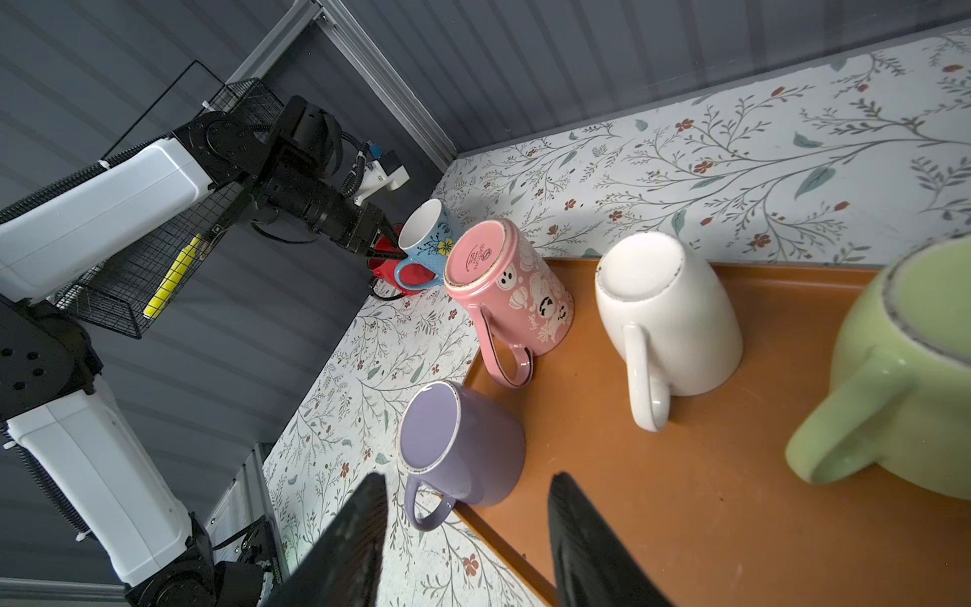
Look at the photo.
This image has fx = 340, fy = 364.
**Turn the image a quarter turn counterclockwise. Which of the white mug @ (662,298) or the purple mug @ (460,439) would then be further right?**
the purple mug

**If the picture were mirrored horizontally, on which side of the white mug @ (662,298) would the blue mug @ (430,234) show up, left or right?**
right

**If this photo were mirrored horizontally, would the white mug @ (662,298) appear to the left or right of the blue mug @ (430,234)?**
left

